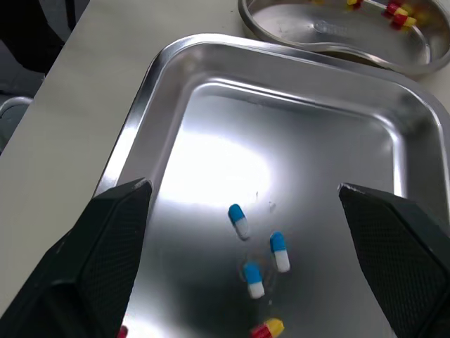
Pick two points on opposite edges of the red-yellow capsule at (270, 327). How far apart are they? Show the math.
Real size ~ 1.6 cm
Endpoints: (254, 327), (284, 327)
Apparent size = 284 - 254 = 30 px
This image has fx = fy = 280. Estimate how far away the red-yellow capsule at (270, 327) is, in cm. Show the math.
Distance = focal length * real size / apparent size = 280 * 1.6 / 30 = 14.9 cm
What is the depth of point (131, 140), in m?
0.163
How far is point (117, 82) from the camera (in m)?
0.211
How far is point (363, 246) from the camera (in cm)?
8.5
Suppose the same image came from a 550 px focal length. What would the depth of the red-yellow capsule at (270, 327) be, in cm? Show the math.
Distance = focal length * real size / apparent size = 550 * 1.6 / 30 = 29.3 cm
